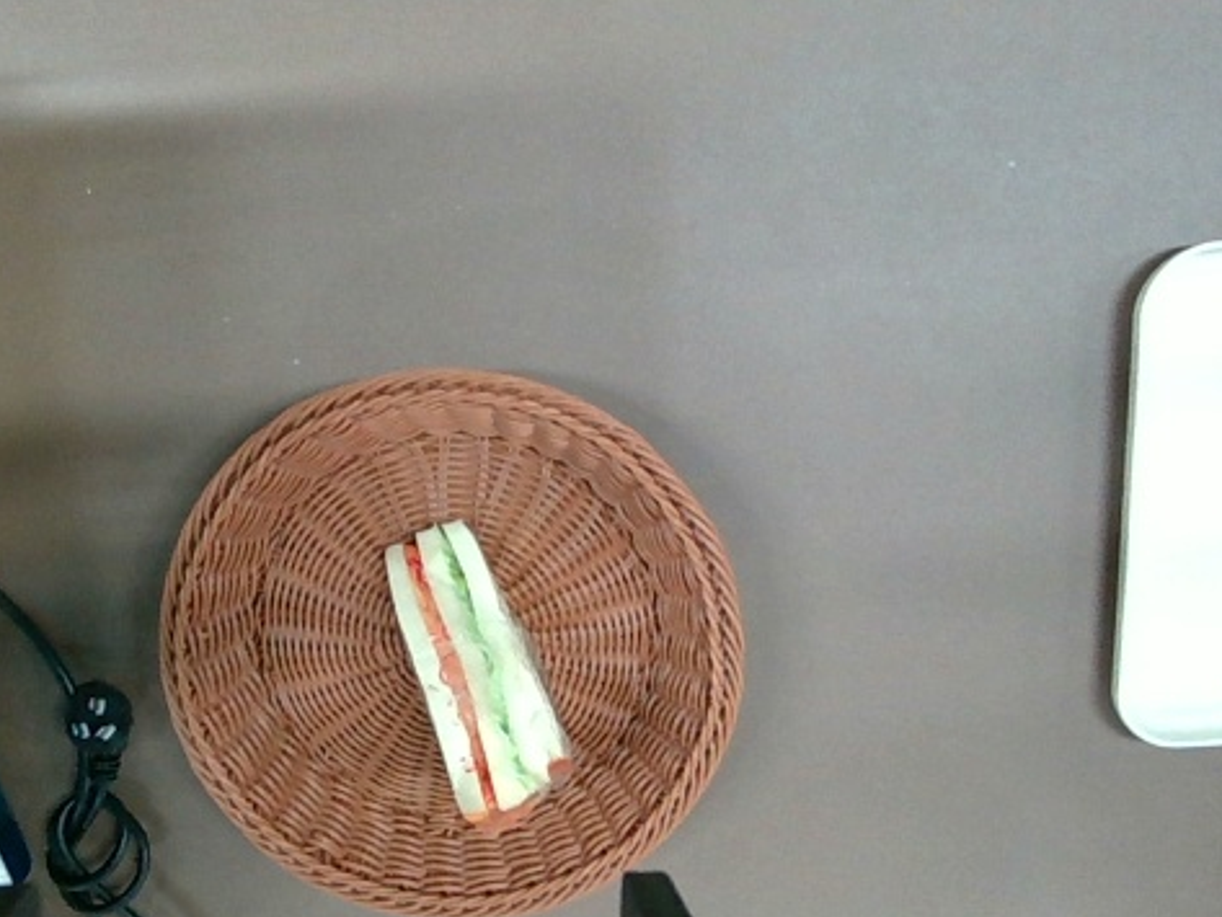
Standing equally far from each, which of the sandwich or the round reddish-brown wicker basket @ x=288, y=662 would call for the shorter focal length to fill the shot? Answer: The round reddish-brown wicker basket
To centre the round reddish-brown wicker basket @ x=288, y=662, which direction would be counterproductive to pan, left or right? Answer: Right
